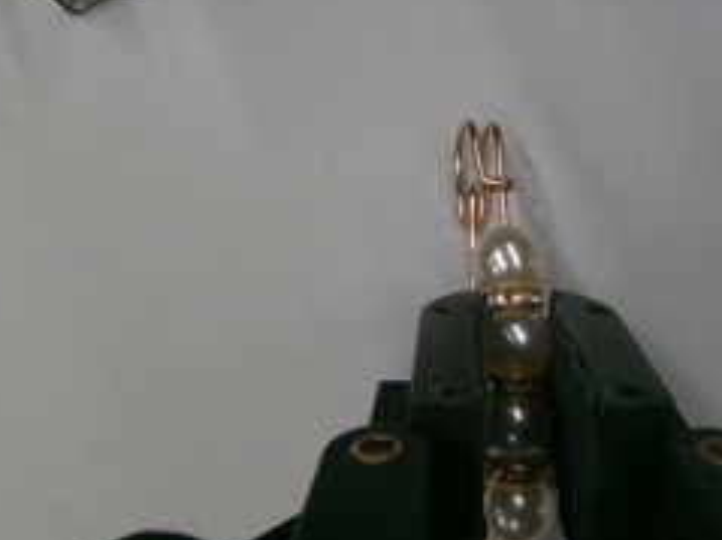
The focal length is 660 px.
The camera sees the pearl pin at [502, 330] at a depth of 8.6 centimeters.
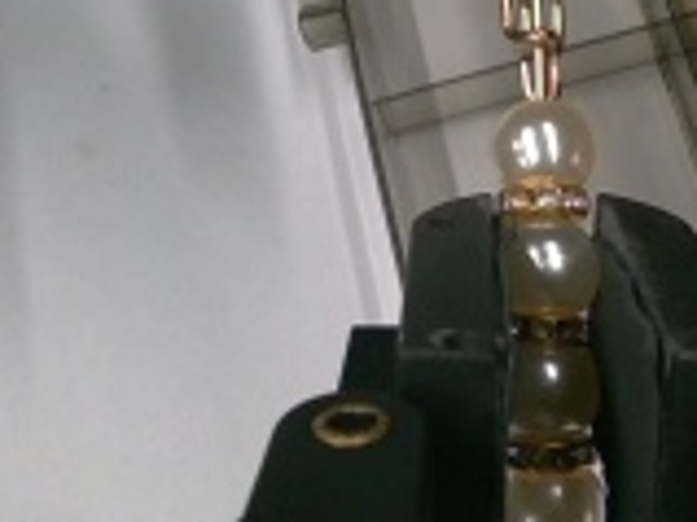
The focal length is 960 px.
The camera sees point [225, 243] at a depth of 22.0 centimeters.
